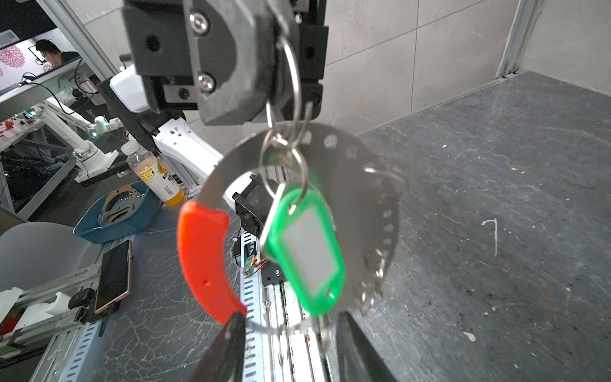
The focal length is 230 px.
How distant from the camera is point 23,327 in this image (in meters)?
0.476

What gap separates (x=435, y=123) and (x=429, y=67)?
7.01 inches

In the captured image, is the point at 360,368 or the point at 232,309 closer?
the point at 360,368

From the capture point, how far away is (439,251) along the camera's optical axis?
397 millimetres

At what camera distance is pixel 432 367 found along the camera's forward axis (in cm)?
30.3

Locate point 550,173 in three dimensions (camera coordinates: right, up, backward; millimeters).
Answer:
(438, 29, -442)

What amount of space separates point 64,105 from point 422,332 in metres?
1.357

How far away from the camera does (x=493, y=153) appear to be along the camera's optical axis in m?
0.504

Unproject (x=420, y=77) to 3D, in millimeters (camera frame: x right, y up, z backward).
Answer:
(332, 311, -692)

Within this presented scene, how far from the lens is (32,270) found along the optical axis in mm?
672

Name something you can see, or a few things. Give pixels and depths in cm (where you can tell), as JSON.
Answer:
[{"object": "green tag", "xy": [305, 247]}, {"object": "red sleeve", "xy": [202, 259], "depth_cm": 7.5}]

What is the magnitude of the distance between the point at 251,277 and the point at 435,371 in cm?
31.4

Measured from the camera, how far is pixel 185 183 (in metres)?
0.677

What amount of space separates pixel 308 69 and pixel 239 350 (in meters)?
0.134

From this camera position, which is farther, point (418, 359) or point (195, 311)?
point (195, 311)

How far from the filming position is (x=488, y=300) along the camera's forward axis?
1.106 feet

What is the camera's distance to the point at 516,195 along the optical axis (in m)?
0.430
